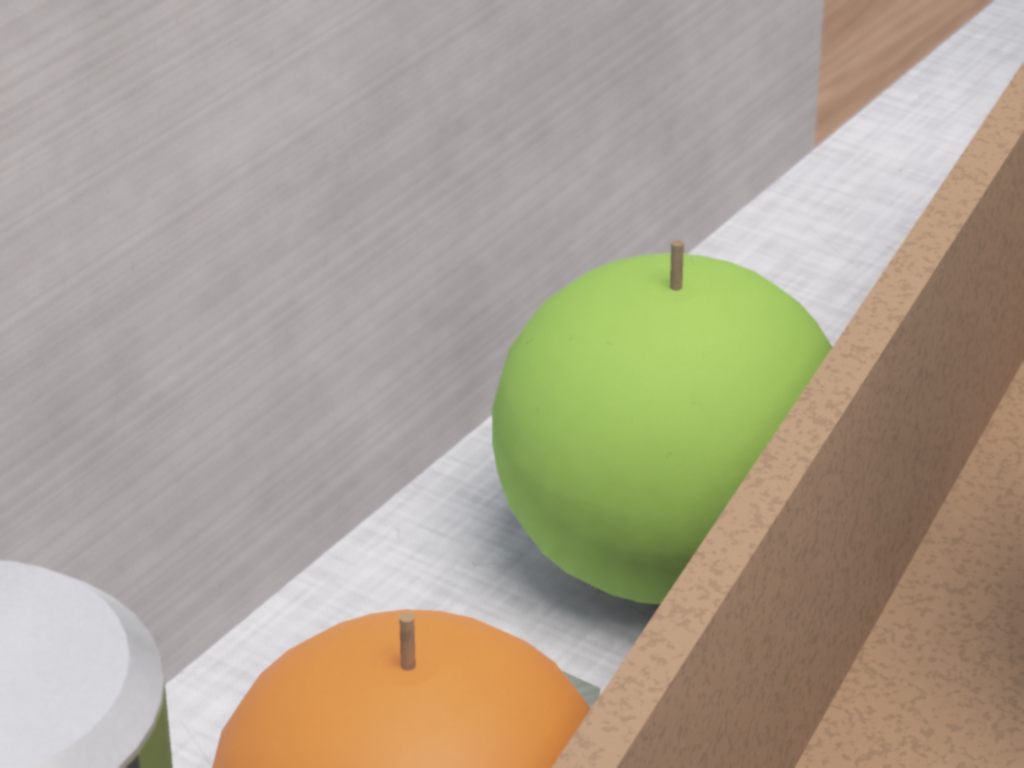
Which one's further back, the spot at pixel x=834, y=110 or the spot at pixel x=848, y=646? Return JSON.
Answer:
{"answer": "spot at pixel x=834, y=110"}
Compute the norm of the vector from the spot at pixel x=897, y=706 to the spot at pixel x=737, y=179. Give it in cm. Round it. Return JSON.
Answer:
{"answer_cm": 63}
Compute the depth of the spot at pixel x=737, y=179 in camera coordinates. Give it in cm. Round it. Return JSON.
Answer:
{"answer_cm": 116}
How far into the scene is the spot at pixel x=66, y=60, counting from the camera? Give it in cm. Round it. Return JSON.
Answer:
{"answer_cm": 78}
Give an estimate of the distance between the spot at pixel x=66, y=60 and the spot at pixel x=1023, y=494. Give it in cm. Round it. Return JSON.
Answer:
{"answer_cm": 31}
I want to know how far the spot at pixel x=897, y=706 is from the camera. Give it in cm. Round it. Return JSON.
Answer:
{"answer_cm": 55}
